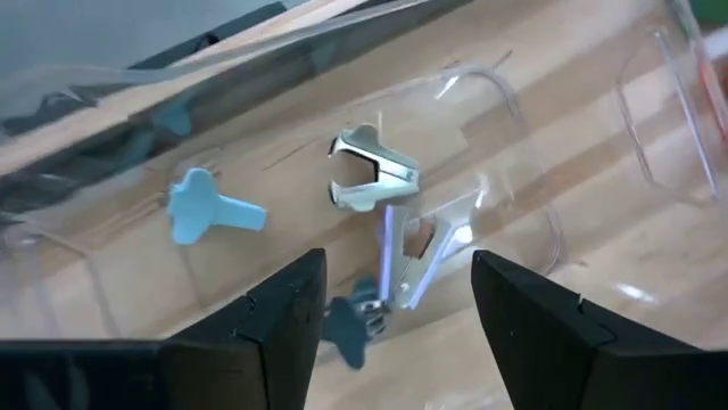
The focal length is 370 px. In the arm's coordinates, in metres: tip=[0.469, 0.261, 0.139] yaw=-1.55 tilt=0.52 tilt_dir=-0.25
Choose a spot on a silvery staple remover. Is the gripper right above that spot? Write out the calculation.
Silvery staple remover: at (394, 180)
Where the gripper would land: (354, 268)
Offset right in the picture ~ 0.022 m
Offset up in the picture ~ 0.053 m
Picture right, in the arm's axes = (cos(yaw), sin(yaw)) = (cos(-1.55), sin(-1.55)) = (0.021, -1.000)
Picture up, in the arm's axes = (-sin(yaw), cos(yaw)) = (1.000, 0.021)
Move = offset right * picture right + offset up * picture up = 0.022 * (0.021, -1.000) + 0.053 * (1.000, 0.021) = (0.053, -0.021) m
Goal = tip + move = (0.469, 0.261) + (0.053, -0.021) = (0.522, 0.240) m
Distance to move = sqrt(0.053**2 + (-0.021)**2) = 0.057 m
Lined up (within 0.02 m)? 0.057 >= 0.02, so no
